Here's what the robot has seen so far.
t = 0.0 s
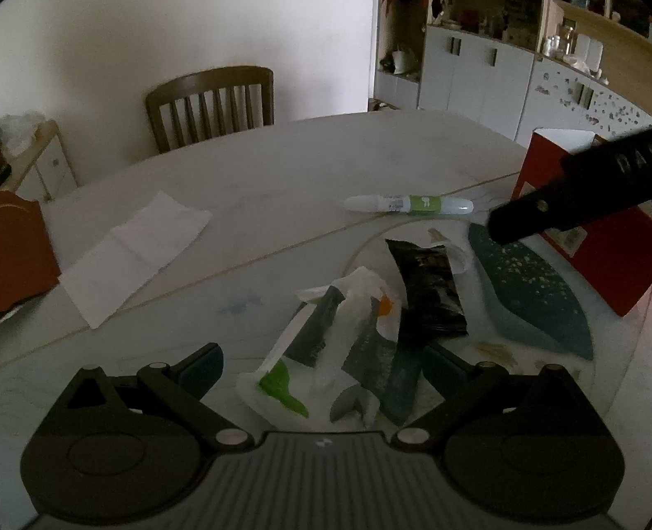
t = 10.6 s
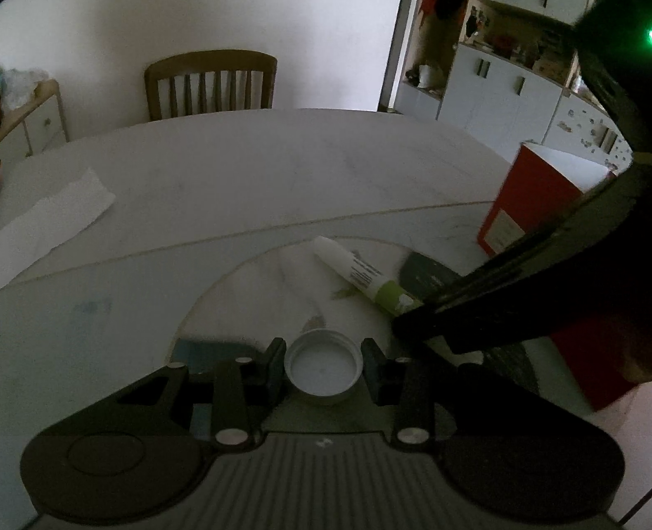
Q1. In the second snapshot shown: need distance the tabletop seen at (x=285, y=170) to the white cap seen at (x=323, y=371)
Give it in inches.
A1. ~9.0 inches

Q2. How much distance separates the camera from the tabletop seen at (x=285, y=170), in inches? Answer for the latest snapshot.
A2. ~12.1 inches

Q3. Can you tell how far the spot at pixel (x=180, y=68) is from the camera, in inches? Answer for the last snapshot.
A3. ~30.2 inches

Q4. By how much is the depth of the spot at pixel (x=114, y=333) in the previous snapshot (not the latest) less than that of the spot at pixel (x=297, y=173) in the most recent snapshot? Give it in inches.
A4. 4.1 inches

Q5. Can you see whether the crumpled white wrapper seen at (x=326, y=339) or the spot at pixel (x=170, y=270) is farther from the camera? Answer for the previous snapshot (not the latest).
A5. the spot at pixel (x=170, y=270)

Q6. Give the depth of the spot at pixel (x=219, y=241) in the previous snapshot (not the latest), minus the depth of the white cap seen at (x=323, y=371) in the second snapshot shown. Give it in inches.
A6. 5.4 inches

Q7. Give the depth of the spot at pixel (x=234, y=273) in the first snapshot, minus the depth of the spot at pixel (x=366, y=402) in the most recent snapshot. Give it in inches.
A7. 3.7 inches

